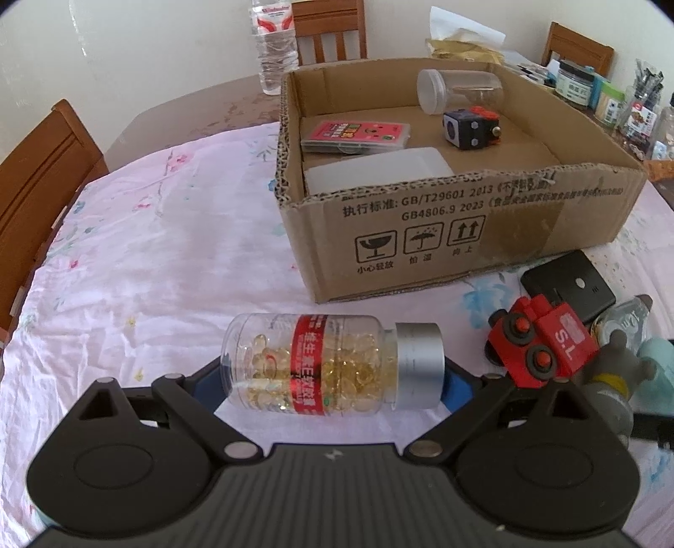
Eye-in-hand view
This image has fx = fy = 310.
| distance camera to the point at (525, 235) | 16 centimeters |
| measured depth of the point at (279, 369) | 12 centimeters |
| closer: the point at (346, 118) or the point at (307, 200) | the point at (307, 200) |
